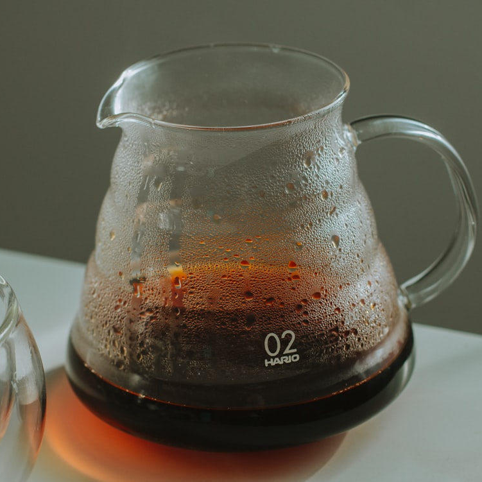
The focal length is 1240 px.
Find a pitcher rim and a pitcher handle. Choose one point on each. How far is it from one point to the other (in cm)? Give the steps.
Pitcher rim: pixel (152, 120), depth ≈ 39.4 cm
Pitcher handle: pixel (462, 194), depth ≈ 45.0 cm
Gap across the image ≈ 11.1 cm
Depth gap = 45.0 - 39.4 = 5.6 cm
Straight-line distance = sqrt(gap across the image^2 + depth gap^2) = sqrt(11.1^2 + 5.6^2) = 12.4 cm
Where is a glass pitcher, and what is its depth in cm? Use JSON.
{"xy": [246, 256], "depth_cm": 39.9}
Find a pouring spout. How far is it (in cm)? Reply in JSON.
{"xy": [119, 103], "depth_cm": 42.4}
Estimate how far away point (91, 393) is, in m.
0.422
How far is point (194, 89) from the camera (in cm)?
46.4
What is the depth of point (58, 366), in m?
0.483
